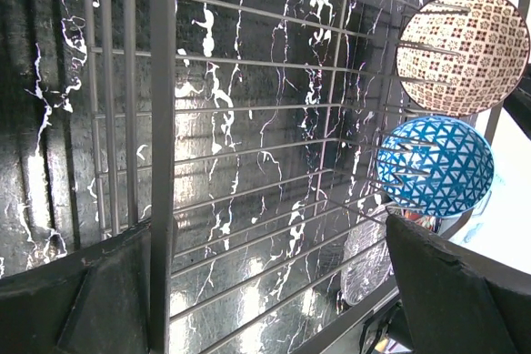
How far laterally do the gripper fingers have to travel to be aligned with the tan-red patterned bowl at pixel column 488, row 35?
0.181 m right.

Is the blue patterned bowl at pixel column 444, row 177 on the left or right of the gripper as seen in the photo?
Right.

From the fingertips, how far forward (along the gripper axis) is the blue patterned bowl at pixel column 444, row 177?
0.151 m.

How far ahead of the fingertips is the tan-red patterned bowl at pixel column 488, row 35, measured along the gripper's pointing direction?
0.221 m.

